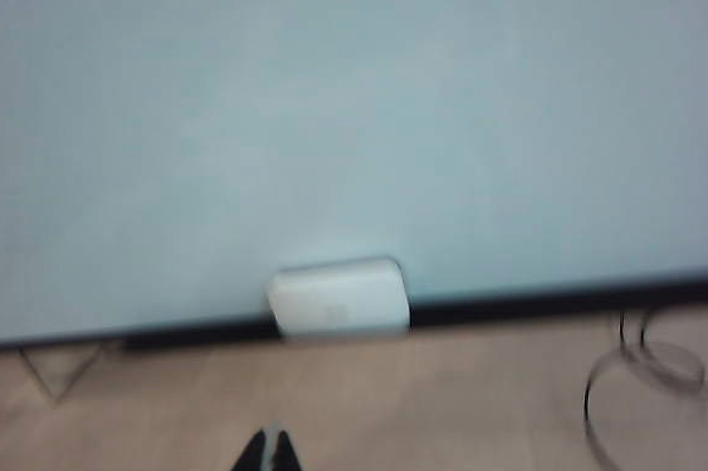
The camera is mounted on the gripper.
(1) How far is it from the fingertips to the whiteboard at (175, 117)?
1) 424 mm
2) 760 mm
3) 1361 mm
Solution: 1) 424 mm
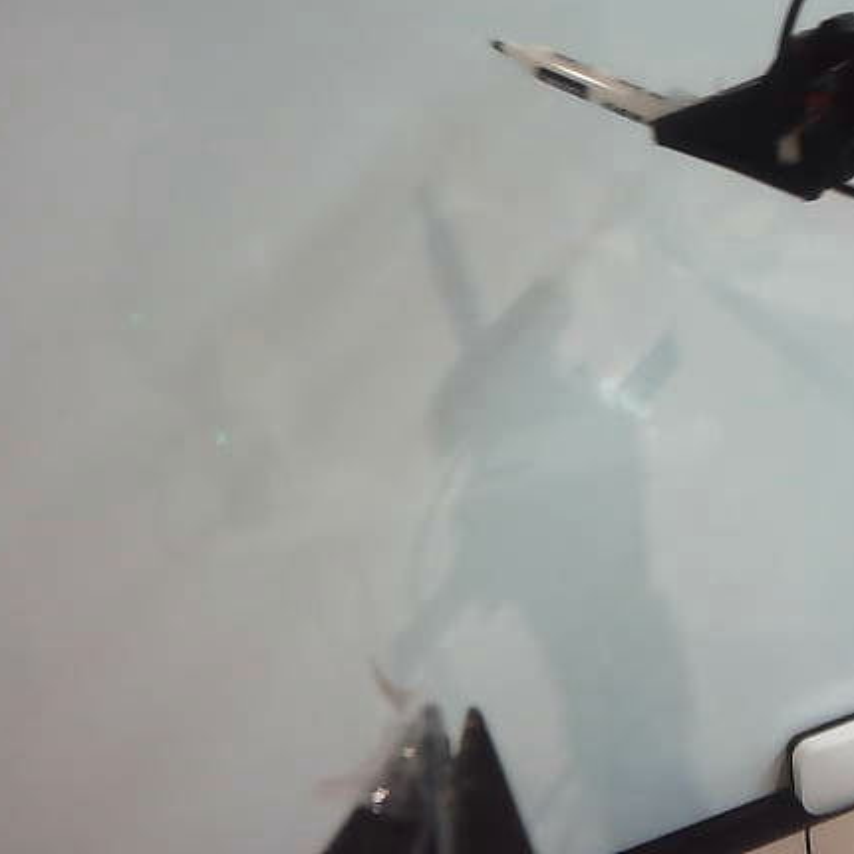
(2) How far is it from the fingertips to the marker at (658, 108)?
1) 194 mm
2) 336 mm
Solution: 2) 336 mm
